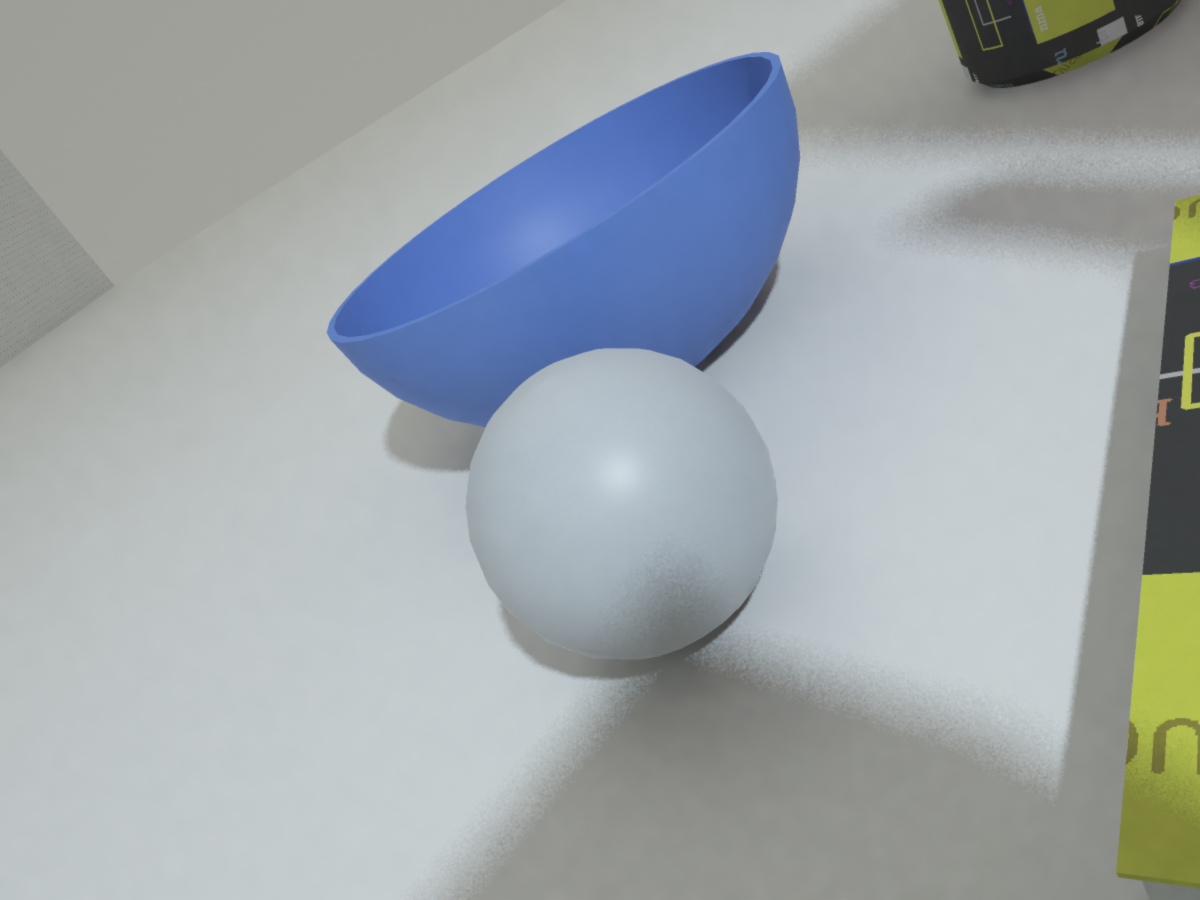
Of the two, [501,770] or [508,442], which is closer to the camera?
[508,442]

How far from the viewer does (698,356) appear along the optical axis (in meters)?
0.308

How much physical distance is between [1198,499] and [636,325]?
0.155m

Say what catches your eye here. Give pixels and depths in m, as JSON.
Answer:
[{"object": "bowl", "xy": [609, 273], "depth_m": 0.258}]

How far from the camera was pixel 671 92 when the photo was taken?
0.381 metres

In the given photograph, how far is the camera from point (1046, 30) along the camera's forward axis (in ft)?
1.177

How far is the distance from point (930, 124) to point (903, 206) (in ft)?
0.265

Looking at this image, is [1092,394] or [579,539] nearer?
[579,539]

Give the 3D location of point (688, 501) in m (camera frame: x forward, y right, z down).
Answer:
(0.175, 0.016, 0.009)

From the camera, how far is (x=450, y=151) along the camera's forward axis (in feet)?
4.575

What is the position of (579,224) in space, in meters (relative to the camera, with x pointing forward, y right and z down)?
(0.416, -0.009, -0.099)

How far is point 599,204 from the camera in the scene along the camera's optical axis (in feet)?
1.358

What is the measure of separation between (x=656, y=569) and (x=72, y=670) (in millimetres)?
342

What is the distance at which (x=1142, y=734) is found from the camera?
0.400ft

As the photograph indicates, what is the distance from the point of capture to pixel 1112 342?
0.218 meters

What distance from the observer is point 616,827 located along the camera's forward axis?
178mm

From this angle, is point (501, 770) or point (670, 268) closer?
point (501, 770)

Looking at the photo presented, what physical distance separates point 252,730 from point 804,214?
285 millimetres
